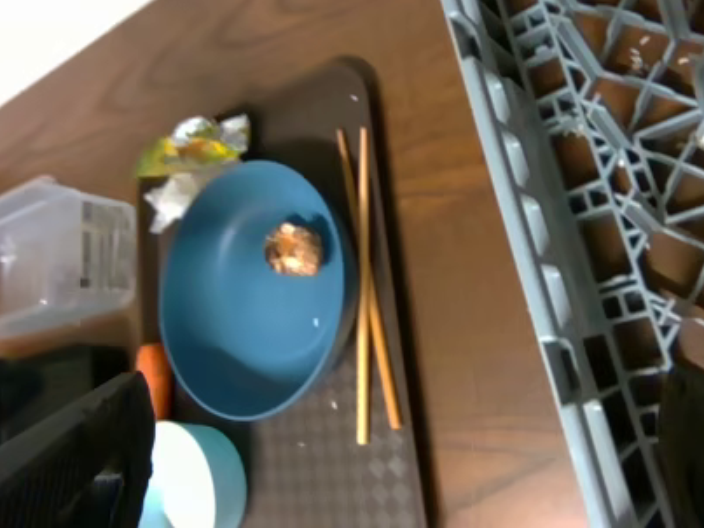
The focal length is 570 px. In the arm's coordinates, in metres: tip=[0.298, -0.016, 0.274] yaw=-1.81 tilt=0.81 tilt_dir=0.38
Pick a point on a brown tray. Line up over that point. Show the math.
Brown tray: at (324, 483)
Going straight down, the gripper lands at: (657, 354)
Error right in the image ≈ -0.248 m
Error up in the image ≈ -0.104 m
Image right, in the arm's axes = (cos(yaw), sin(yaw)) = (cos(-1.81), sin(-1.81)) = (-0.237, -0.972)
Image up, in the arm's axes = (-sin(yaw), cos(yaw)) = (0.972, -0.237)
Move = error right × image right + error up × image up = -0.248 × (-0.237, -0.972) + (-0.104) × (0.972, -0.237) = (-0.042, 0.266) m
Target = tip + move = (0.298, -0.016) + (-0.042, 0.266) = (0.256, 0.250) m
Length of the move = √((-0.042)² + 0.266²) = 0.269 m
Lined up to begin with (within 0.02 m)? 0.269 ≥ 0.02, so no
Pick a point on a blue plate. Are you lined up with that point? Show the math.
Blue plate: at (254, 324)
Going straight down, the gripper lands at: (657, 354)
Error right in the image ≈ -0.326 m
Error up in the image ≈ 0.017 m
Image right, in the arm's axes = (cos(yaw), sin(yaw)) = (cos(-1.81), sin(-1.81)) = (-0.237, -0.972)
Image up, in the arm's axes = (-sin(yaw), cos(yaw)) = (0.972, -0.237)
Move = error right × image right + error up × image up = -0.326 × (-0.237, -0.972) + 0.017 × (0.972, -0.237) = (0.094, 0.313) m
Target = tip + move = (0.298, -0.016) + (0.094, 0.313) = (0.392, 0.297) m
Length of the move = √(0.094² + 0.313²) = 0.327 m
Lined up (within 0.02 m)? 0.327 ≥ 0.02, so no
